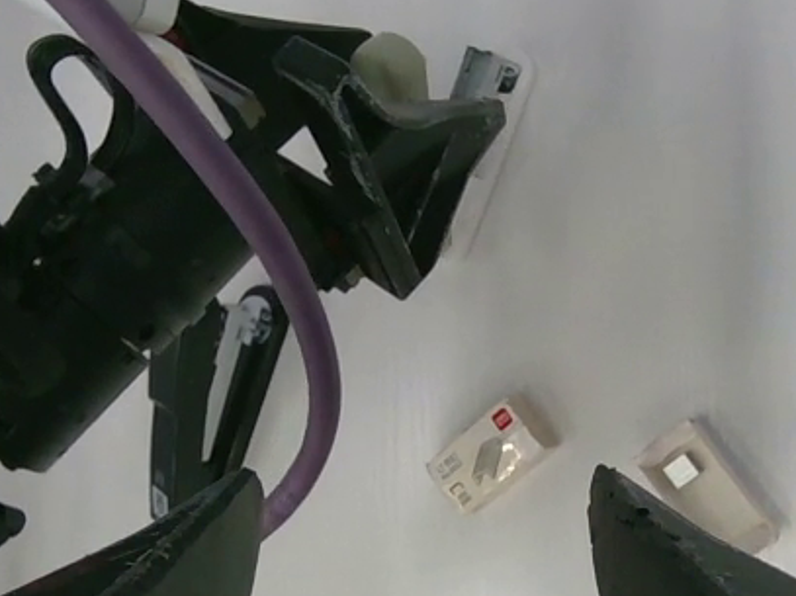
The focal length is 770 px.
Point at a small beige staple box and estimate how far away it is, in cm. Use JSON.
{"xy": [511, 438], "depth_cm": 34.4}
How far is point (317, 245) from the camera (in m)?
0.26
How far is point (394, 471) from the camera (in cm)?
39.7
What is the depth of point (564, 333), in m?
0.35
